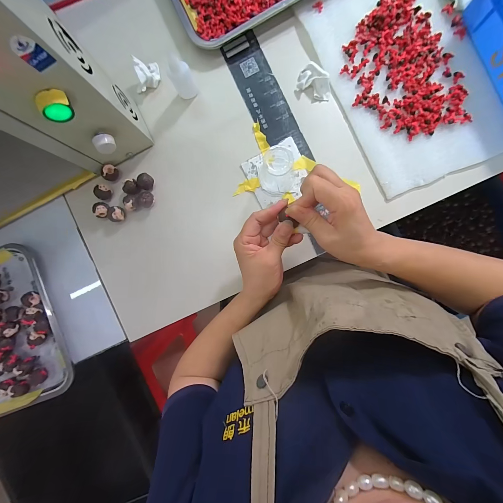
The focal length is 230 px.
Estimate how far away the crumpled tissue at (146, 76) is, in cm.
37.0
